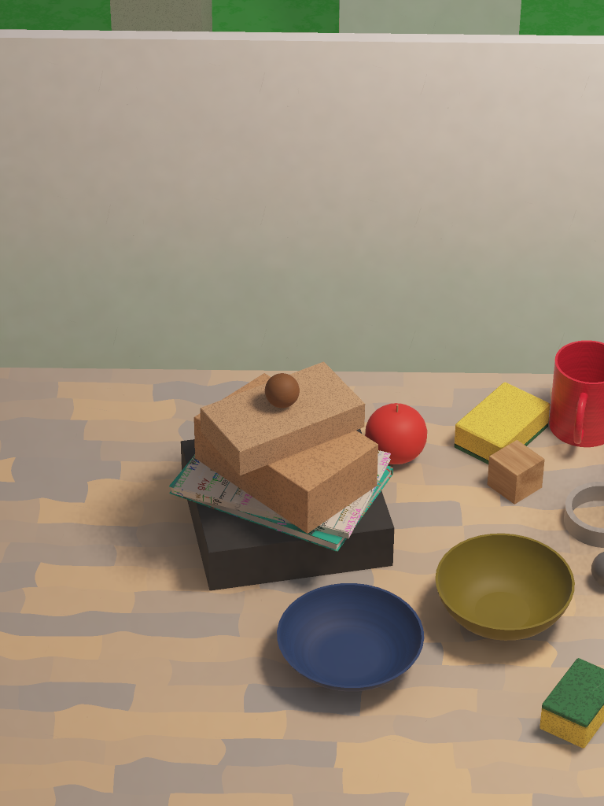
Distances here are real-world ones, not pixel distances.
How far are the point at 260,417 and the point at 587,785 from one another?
1.820 feet

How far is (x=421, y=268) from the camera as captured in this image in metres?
3.166

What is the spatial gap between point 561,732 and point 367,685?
0.706ft

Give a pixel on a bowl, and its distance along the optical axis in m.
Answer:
(504,586), 2.724 m

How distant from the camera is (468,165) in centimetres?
305.9

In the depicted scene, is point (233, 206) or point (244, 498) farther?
point (233, 206)

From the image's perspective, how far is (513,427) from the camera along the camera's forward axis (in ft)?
9.489

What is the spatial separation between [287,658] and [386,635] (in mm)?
134

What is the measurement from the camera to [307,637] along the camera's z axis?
265.3cm

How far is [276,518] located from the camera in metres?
2.706

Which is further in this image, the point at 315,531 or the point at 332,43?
the point at 332,43

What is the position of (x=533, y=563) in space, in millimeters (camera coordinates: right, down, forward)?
(268, 185, 2721)

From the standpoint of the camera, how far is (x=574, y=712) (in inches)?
99.40

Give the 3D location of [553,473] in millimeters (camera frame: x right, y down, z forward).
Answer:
(309, 87, 2886)

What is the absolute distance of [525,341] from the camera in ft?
10.639

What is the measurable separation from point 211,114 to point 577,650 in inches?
33.76

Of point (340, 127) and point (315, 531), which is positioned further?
point (340, 127)

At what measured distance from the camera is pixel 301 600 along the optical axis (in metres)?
2.661
